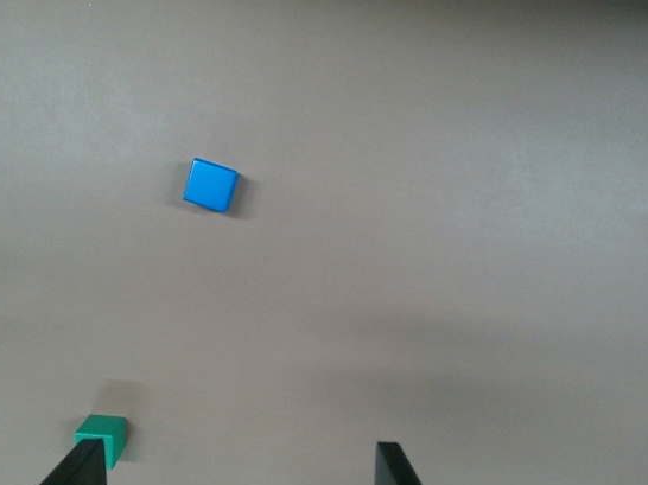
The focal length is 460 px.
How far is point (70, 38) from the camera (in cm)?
52.9
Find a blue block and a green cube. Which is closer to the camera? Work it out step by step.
Blue block: pixel (210, 184), depth ≈ 50.1 cm
Green cube: pixel (105, 427), depth ≈ 59.7 cm
Compare the depths: 50.1 < 59.7
Closer to the camera: blue block
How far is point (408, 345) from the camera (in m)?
0.607
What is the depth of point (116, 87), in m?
0.540
